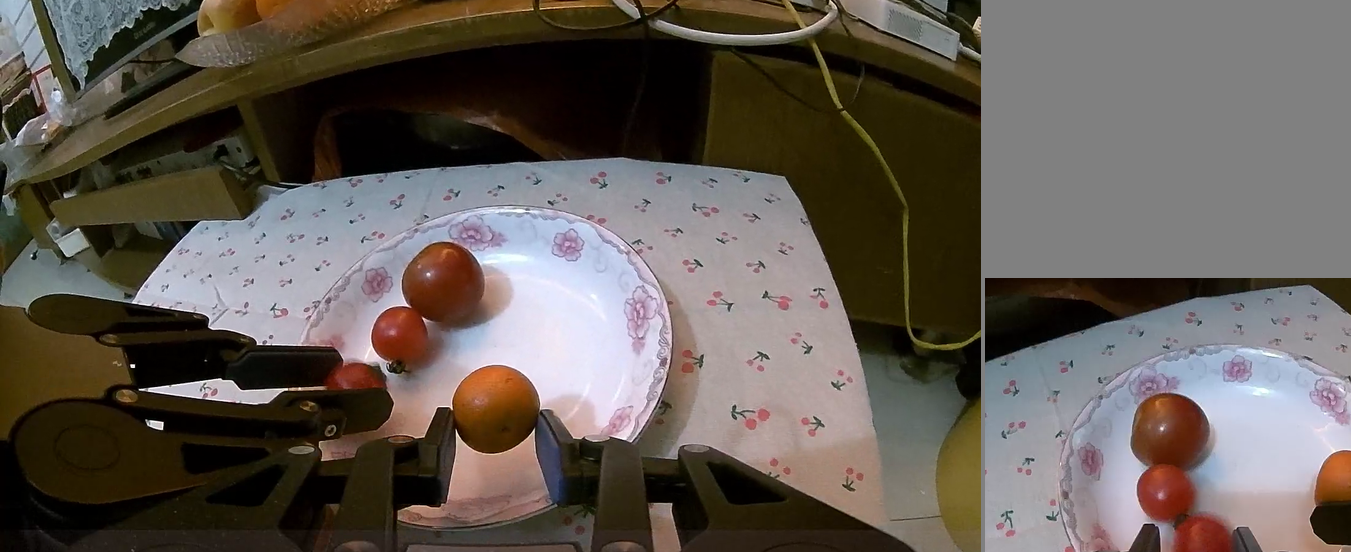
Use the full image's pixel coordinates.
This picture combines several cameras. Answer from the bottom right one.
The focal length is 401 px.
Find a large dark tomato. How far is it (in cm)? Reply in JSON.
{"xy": [1170, 430], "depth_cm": 19.8}
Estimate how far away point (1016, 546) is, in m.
0.196
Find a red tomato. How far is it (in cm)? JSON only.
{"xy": [1201, 548], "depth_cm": 15.5}
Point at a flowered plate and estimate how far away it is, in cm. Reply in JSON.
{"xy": [1273, 437], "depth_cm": 23.8}
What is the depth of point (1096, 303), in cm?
33.4
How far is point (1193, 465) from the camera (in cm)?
22.6
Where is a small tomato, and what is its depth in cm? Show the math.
Position in the image: (1165, 491)
Edge pixels: (1140, 506), (1190, 479)
Apparent span = sqrt((1190 - 1140)^2 + (506 - 479)^2) = 57 px
Physical span: about 2.7 cm
Distance from the camera = focal length * physical span / apparent span = 401 * 2.7 / 57 = 19.0 cm
